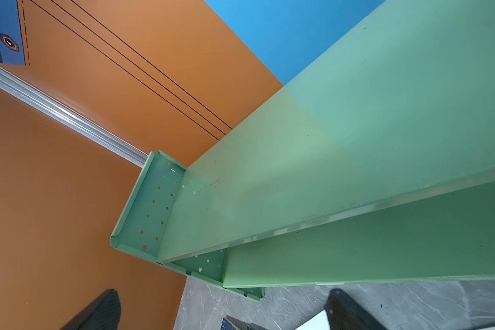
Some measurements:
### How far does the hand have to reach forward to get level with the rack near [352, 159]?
approx. 0.085 meters

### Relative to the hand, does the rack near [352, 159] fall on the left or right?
right

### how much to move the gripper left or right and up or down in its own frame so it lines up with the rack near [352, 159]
right 0.095 meters and up 0.030 meters

